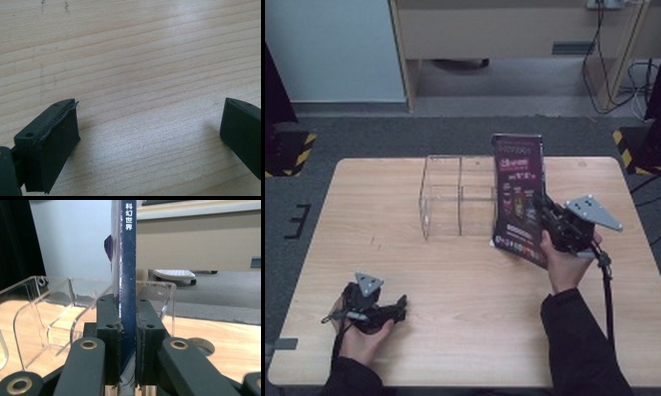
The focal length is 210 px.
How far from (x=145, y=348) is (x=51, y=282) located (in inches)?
11.01

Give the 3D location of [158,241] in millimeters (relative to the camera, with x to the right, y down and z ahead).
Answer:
(184, -387, 1463)

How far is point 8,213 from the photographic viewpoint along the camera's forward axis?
4.340 ft

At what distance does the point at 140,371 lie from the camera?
0.085 metres

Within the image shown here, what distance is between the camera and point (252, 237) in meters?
1.288

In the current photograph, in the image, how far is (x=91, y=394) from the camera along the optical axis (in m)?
0.051

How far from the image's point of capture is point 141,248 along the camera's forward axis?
1519 millimetres

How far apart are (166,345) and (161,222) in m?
1.424

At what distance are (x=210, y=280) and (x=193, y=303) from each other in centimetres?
48.9

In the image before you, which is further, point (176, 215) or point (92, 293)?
point (176, 215)

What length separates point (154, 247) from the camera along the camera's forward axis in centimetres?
149.0

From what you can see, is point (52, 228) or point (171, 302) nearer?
point (171, 302)

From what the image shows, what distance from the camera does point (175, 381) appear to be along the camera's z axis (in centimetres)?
6.6

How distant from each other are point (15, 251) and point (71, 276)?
518 mm

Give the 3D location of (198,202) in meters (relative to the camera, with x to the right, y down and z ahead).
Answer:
(0.421, -0.603, 1.374)

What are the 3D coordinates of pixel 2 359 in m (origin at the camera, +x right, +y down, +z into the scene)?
(-0.200, 0.096, 0.299)

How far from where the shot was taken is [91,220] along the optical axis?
1.516 metres

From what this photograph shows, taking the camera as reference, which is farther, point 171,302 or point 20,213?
point 20,213

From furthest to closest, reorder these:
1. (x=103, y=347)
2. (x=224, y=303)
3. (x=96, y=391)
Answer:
1. (x=224, y=303)
2. (x=103, y=347)
3. (x=96, y=391)

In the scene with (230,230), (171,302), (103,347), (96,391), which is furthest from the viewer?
(230,230)

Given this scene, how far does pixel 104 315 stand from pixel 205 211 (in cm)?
136.9

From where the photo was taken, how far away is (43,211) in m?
1.585

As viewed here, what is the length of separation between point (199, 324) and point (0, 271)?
1.508m
